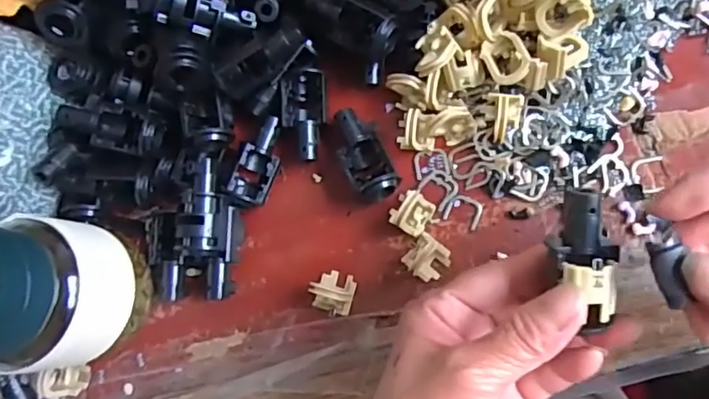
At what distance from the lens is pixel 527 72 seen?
280mm

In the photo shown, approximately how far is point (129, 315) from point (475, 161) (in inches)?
8.18

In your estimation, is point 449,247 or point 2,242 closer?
point 2,242

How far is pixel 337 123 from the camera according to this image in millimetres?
315

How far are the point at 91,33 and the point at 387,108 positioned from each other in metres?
0.17

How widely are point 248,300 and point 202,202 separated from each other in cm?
6.3

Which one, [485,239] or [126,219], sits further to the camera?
[126,219]

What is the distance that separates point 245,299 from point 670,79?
0.26m

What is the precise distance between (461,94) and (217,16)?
13.7 centimetres

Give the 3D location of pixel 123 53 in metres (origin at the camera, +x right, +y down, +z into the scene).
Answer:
(-0.128, -0.081, 0.317)

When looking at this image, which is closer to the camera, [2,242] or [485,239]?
[2,242]

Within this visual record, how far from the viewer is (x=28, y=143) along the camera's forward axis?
12.43 inches

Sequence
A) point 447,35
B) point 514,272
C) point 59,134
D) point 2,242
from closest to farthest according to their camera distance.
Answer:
point 514,272 < point 2,242 < point 447,35 < point 59,134

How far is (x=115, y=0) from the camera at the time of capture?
306 mm

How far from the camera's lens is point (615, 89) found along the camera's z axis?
28.5 cm

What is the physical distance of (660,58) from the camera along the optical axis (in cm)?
28.6

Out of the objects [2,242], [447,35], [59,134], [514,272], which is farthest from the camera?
[59,134]

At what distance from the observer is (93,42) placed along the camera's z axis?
1.027 ft

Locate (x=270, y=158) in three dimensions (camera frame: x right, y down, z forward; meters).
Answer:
(-0.049, -0.024, 0.328)

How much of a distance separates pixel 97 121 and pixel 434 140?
0.609 feet

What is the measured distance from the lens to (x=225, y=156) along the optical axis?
0.33 m

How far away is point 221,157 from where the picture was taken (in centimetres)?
32.6

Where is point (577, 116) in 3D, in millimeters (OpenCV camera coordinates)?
(117, -44, 288)
